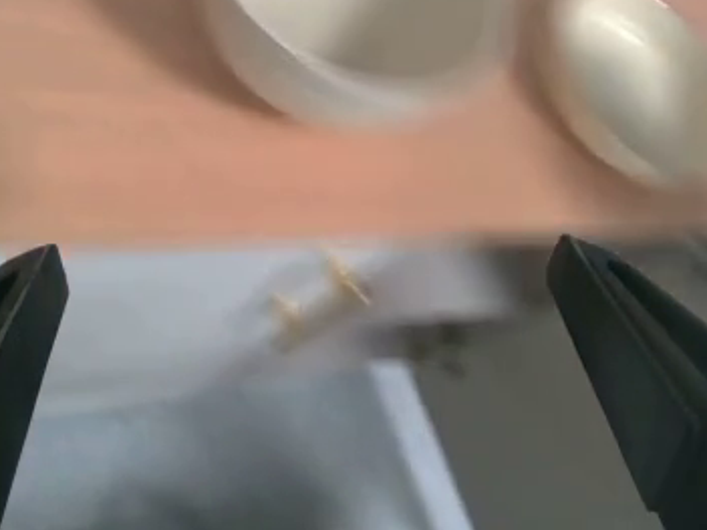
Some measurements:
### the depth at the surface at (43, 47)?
25.3 centimetres

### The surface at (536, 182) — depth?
35.9 centimetres

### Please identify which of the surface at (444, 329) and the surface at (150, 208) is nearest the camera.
the surface at (150, 208)

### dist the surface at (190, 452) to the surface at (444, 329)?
42.6 centimetres

